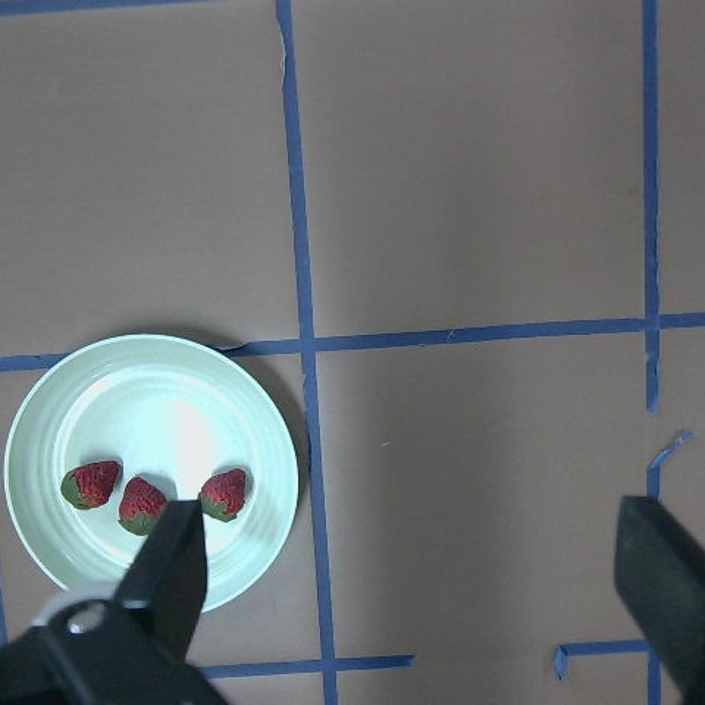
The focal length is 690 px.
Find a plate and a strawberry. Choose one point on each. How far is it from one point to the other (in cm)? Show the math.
Plate: at (163, 404), depth ≈ 47.3 cm
Strawberry: at (88, 483), depth ≈ 45.2 cm
Offset across the image ≈ 6.7 cm
Depth offset = 47.3 - 45.2 = 2.1 cm
Distance = √(offset across the image² + depth offset²) = √(6.7² + 2.1²) = 7.0 cm
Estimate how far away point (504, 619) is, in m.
0.492
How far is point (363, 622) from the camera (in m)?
0.493
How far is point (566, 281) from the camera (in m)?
0.467
